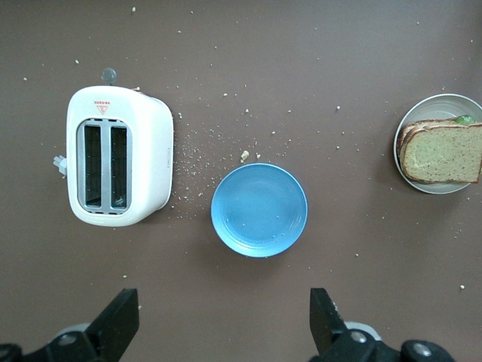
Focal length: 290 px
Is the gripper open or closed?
The gripper is open.
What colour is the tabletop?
The tabletop is brown.
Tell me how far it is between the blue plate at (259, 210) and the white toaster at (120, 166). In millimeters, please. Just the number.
289
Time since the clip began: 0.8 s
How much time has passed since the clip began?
0.8 s have passed since the clip began.
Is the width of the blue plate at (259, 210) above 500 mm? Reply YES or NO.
NO.
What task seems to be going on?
Making toast
